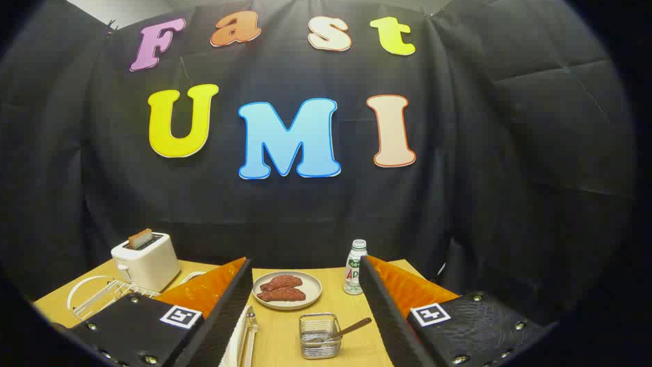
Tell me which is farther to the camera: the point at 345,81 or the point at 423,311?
the point at 345,81

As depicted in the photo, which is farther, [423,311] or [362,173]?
[362,173]

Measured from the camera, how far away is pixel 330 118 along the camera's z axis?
2.401ft

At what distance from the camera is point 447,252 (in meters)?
0.832

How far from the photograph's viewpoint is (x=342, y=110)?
2.421 ft

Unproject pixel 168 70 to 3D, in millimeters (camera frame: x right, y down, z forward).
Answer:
(-621, -512, 626)

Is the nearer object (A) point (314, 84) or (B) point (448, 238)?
(A) point (314, 84)

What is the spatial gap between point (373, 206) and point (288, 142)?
1.244 feet

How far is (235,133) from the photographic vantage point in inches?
27.22

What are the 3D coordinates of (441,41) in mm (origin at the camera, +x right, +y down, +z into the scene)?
(588, -766, 778)

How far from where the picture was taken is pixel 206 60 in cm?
65.3

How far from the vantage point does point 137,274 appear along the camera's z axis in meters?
0.372

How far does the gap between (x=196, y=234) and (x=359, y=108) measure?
30.37 inches

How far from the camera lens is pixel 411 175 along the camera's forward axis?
78.0cm

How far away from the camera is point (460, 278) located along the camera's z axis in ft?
2.432

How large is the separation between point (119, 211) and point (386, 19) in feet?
5.006

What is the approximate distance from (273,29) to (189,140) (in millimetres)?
605
